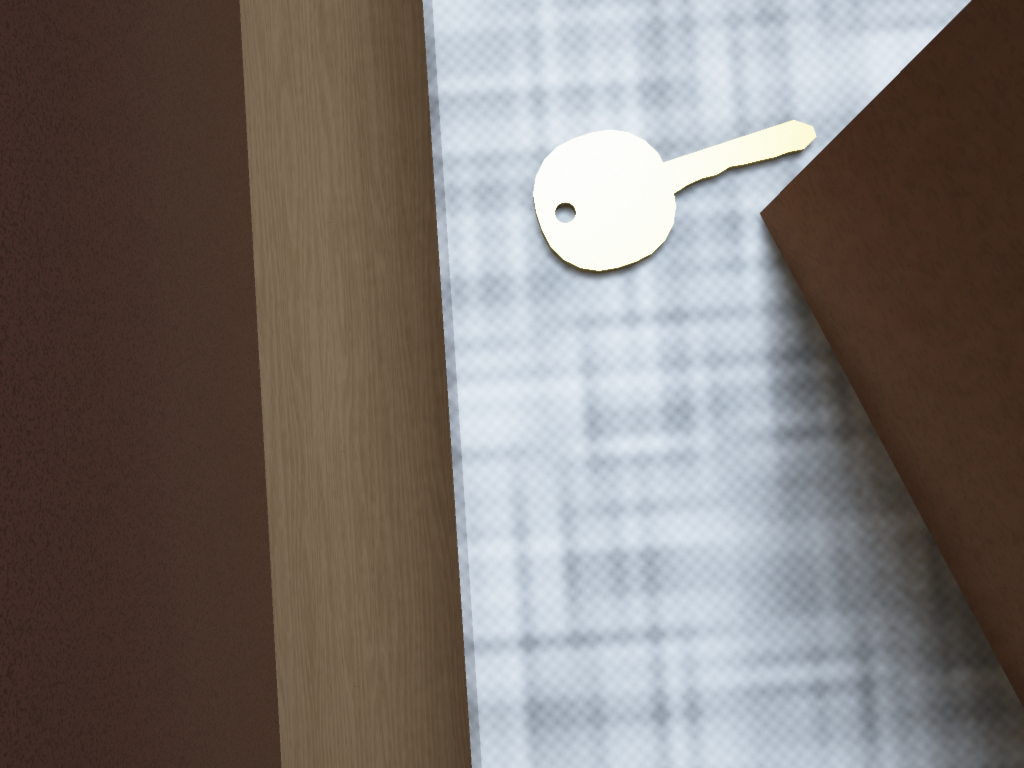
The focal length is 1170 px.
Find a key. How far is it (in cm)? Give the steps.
Position in the image: (634, 190)
Endpoints: (539, 222), (814, 131)
Size in the image = sqrt((814 - 539)^2 + (222 - 131)^2) = 290 px
Real size ≈ 5.5 cm
Distance from the camera = focal length * real size / size in the image = 1170 * 5.5 / 290 = 22.2 cm
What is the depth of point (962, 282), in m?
0.153
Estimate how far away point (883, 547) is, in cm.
22.0
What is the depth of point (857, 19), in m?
0.226
